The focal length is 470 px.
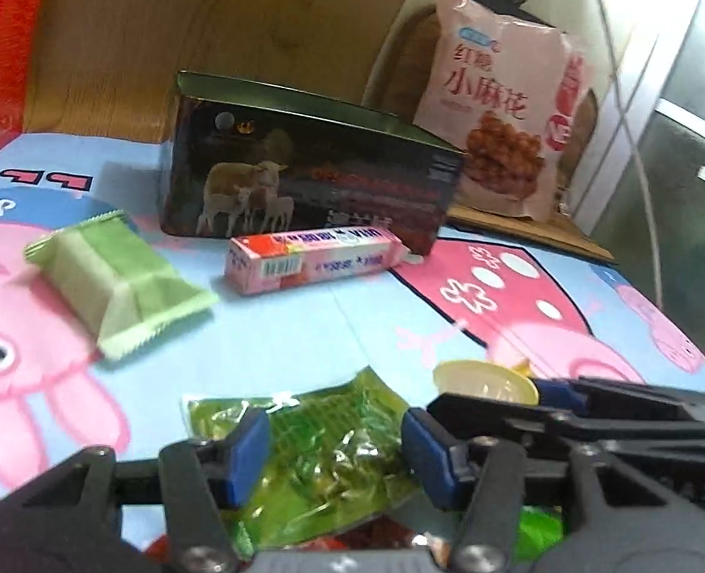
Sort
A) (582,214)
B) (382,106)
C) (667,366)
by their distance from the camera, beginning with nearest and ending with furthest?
1. (667,366)
2. (382,106)
3. (582,214)

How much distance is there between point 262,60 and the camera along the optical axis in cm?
42.3

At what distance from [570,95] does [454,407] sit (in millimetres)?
464

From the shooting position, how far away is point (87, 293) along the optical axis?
6.88 inches

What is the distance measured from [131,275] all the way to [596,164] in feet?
2.254

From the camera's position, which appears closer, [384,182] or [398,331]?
[398,331]

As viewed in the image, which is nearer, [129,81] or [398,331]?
[398,331]

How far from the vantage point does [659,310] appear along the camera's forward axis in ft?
1.577

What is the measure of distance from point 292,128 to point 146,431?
18.0cm

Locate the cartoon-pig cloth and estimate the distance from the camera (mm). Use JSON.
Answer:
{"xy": [269, 333], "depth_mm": 214}

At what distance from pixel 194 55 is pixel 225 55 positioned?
0.031 metres

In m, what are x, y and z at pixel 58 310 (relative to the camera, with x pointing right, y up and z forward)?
(-0.130, -0.009, 0.176)

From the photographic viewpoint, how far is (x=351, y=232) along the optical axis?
0.284 meters

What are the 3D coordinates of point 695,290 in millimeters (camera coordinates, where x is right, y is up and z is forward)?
(471, 1, 510)

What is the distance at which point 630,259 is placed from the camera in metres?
0.600

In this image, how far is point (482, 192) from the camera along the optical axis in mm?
487

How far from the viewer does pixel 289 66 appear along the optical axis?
437mm

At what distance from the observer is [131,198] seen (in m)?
0.282
